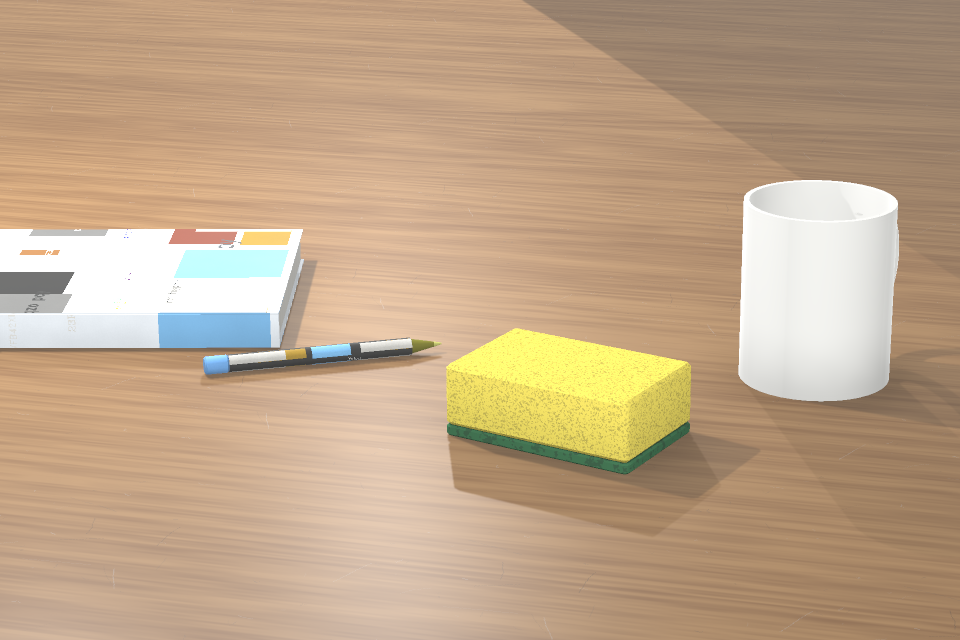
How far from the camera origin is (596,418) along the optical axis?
48.19 inches

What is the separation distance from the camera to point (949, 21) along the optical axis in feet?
7.467

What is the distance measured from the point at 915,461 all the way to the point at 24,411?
482mm

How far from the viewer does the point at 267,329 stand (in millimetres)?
1409

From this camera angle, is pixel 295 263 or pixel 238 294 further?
pixel 295 263

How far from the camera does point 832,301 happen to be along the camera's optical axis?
130.5 centimetres

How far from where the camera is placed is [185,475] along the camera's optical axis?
1.229 metres

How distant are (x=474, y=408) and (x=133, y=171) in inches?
23.68

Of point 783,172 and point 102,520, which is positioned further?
point 783,172

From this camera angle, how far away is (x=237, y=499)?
3.933 ft

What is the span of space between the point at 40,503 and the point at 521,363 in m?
0.261

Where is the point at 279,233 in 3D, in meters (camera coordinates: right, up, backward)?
(-0.130, 0.056, -1.558)

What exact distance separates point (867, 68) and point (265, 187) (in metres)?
0.617

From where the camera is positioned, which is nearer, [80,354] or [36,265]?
[80,354]

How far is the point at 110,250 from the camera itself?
5.003 ft

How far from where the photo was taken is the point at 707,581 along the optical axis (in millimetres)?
1105

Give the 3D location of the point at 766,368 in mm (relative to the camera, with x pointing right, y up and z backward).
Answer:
(159, -27, -1331)
